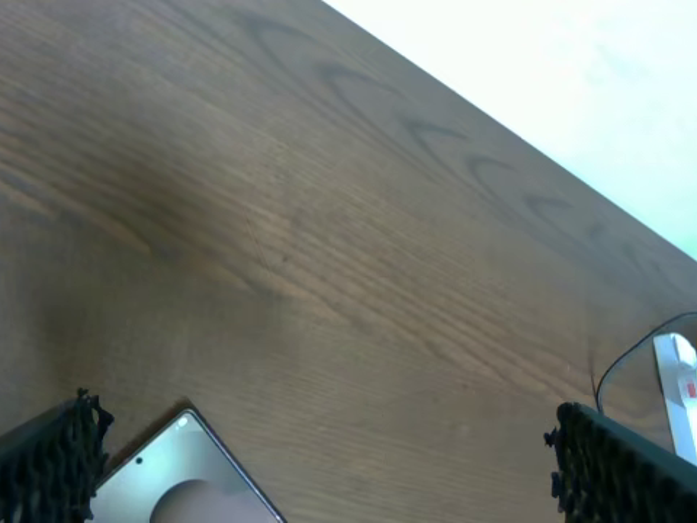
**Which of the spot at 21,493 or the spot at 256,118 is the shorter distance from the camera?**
the spot at 21,493

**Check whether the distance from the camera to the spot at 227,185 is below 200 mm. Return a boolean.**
false

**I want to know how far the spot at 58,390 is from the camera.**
257 mm

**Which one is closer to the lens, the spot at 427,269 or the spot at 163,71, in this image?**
the spot at 163,71

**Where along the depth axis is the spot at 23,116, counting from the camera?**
295 mm

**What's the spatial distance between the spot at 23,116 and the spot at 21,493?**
304 mm

